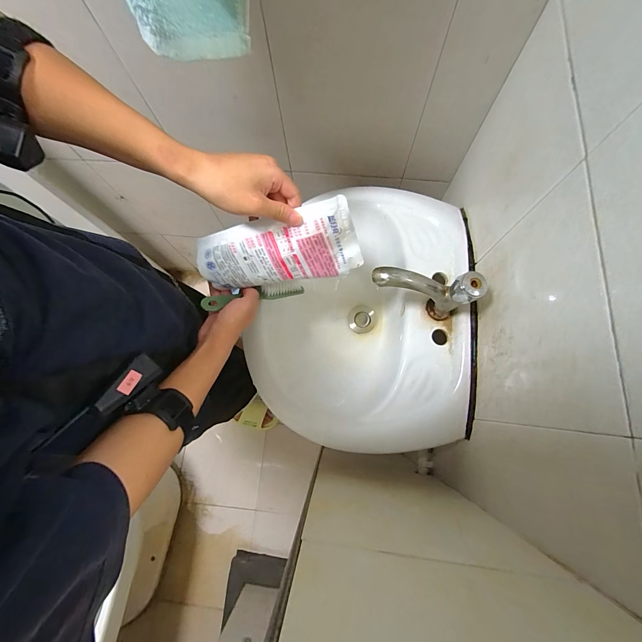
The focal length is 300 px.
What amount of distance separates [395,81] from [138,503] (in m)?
0.636

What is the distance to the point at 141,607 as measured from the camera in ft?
3.339

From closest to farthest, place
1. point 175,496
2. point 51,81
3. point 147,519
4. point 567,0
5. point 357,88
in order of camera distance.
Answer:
1. point 51,81
2. point 567,0
3. point 357,88
4. point 147,519
5. point 175,496

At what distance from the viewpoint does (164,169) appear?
292 mm

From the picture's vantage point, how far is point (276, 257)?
394 mm

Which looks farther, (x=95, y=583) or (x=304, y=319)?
(x=304, y=319)

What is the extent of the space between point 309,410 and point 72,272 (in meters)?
0.363

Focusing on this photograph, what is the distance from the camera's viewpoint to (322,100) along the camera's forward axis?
0.521 m

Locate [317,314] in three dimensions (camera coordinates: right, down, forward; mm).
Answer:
(-7, -14, 624)

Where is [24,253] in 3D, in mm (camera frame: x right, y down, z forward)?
(-270, -62, 275)

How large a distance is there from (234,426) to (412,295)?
0.940 metres

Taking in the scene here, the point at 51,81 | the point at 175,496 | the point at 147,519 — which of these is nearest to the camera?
the point at 51,81

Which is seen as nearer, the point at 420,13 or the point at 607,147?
the point at 607,147

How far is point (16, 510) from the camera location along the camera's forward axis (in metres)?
0.182

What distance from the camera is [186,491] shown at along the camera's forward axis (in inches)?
44.41

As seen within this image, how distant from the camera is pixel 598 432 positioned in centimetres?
25.0

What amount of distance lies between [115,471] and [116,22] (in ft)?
1.951

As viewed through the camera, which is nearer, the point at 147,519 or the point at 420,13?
the point at 420,13

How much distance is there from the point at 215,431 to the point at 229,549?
407 mm

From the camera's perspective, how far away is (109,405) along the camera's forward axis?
0.291 metres

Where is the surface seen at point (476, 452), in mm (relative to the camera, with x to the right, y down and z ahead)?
(235, 199, 458)

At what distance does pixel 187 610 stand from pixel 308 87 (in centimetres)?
162.8

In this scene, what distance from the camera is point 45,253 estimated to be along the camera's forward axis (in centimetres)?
28.7
